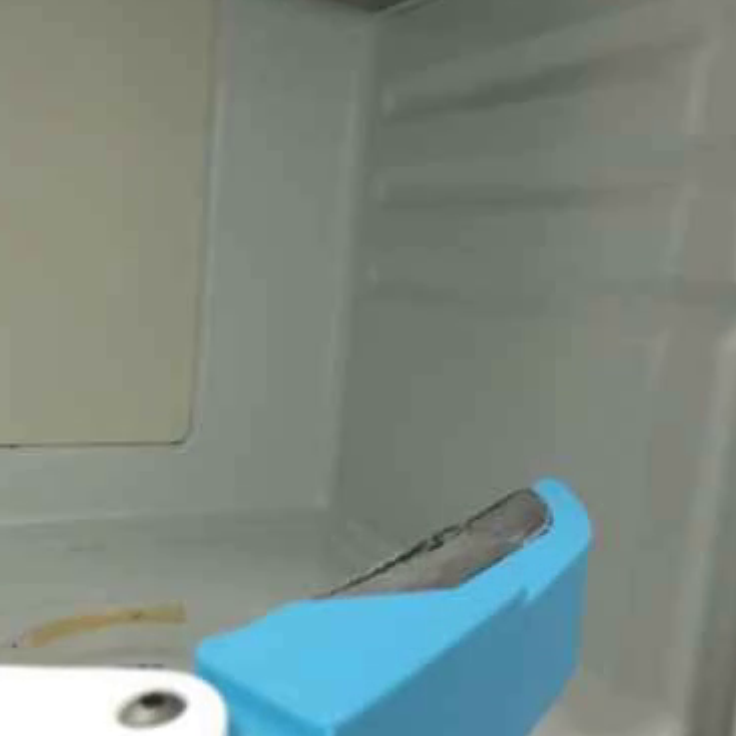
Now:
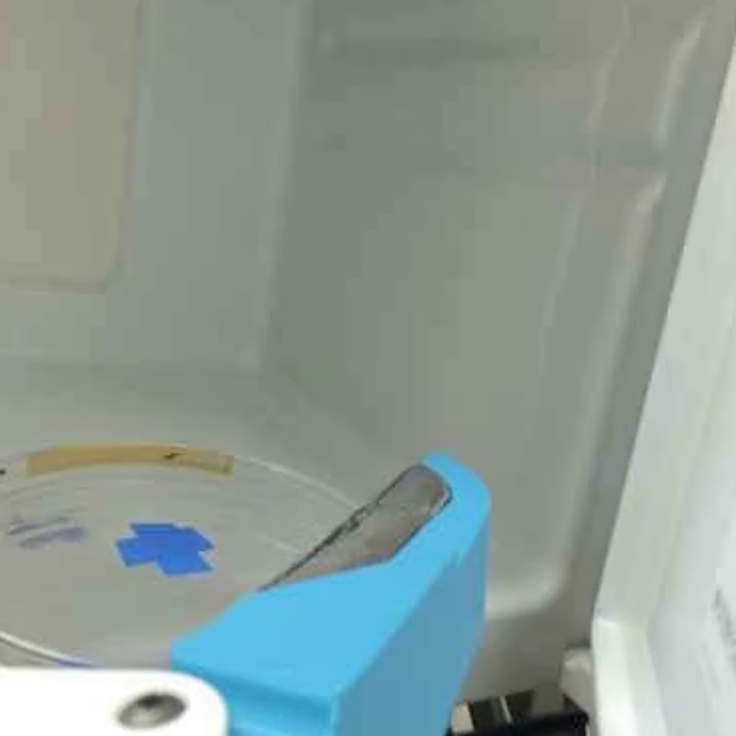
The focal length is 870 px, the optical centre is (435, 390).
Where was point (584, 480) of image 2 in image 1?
[700, 626]
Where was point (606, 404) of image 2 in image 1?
[716, 546]
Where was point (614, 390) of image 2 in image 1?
[723, 532]
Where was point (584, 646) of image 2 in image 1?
out of view
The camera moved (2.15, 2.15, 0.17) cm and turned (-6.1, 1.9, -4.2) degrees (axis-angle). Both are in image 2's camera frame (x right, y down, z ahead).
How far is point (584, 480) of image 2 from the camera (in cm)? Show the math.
Match in image 1: (700, 626)
Lens distortion: small
Without the rotation = (700, 626) rotated by (6.1, -1.9, 4.2) degrees = (649, 544)
Disparity in x = 649 - 584 = 65 px
Pixels from centre = 649 - 435 = 214 px
Depth = (focal length * move right - pixels from centre * move ahead) / disparity = (870 * 2.15 - 214 * 0.17) / 65 = (1870.5 - 36.38) / 65 = 1834.12 / 65 = 28.2 cm
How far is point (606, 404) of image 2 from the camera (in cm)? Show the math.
Match in image 1: (716, 546)
Lens distortion: small
Without the rotation = (716, 546) rotated by (6.1, -1.9, 4.2) degrees = (672, 469)
Disparity in x = 672 - 606 = 66 px
Pixels from centre = 672 - 435 = 237 px
Depth = (focal length * move right - pixels from centre * move ahead) / disparity = (870 * 2.15 - 237 * 0.17) / 66 = (1870.5 - 40.29) / 66 = 1830.21 / 66 = 27.7 cm
